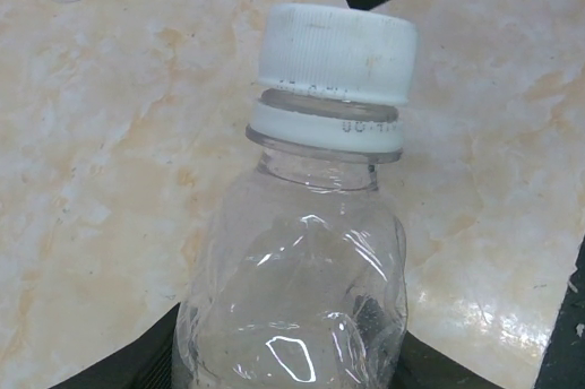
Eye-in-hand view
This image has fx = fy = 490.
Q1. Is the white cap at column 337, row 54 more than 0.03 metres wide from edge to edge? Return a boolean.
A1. False

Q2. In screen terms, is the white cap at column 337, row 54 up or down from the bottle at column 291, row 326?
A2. up

